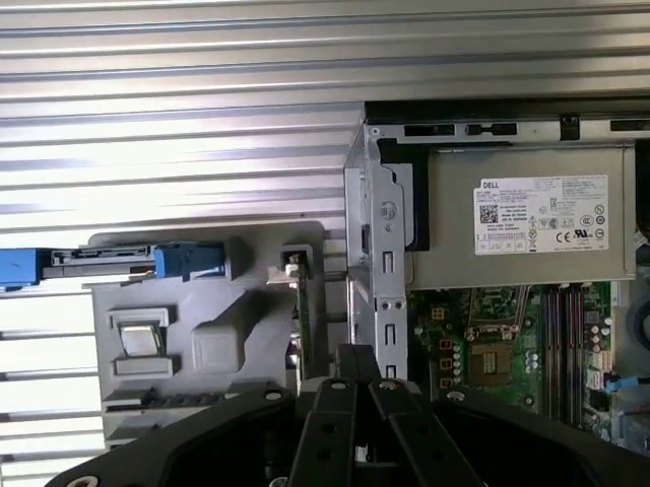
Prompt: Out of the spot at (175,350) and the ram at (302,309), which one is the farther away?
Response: The spot at (175,350)

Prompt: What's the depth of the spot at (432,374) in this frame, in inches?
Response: 14.6 in

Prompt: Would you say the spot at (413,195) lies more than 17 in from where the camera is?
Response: Nope

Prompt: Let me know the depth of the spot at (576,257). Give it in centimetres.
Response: 22.7 cm

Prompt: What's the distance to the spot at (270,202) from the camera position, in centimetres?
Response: 37.4 cm

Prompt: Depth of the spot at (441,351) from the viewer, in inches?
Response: 14.6 in

